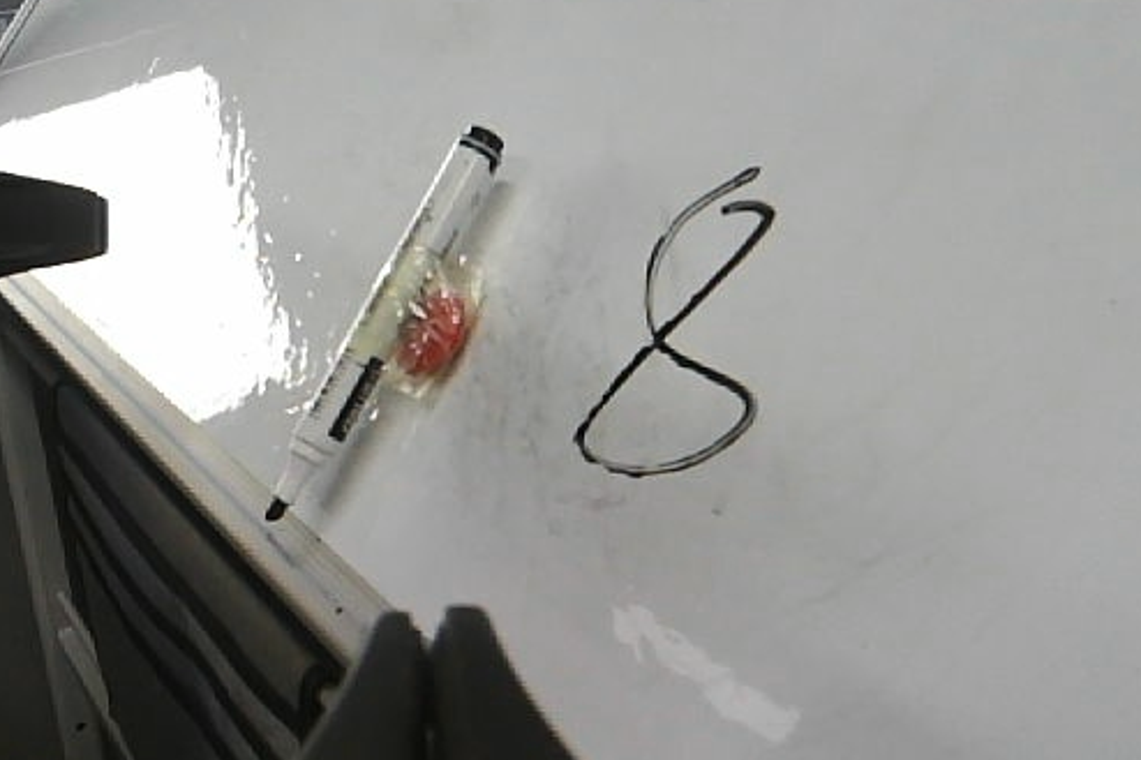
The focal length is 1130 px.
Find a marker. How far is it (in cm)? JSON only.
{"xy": [458, 190], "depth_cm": 35.3}
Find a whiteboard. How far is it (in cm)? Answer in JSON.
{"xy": [844, 652], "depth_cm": 23.2}
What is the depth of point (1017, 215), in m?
0.246
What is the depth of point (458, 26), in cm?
43.5
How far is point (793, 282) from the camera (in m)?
0.279
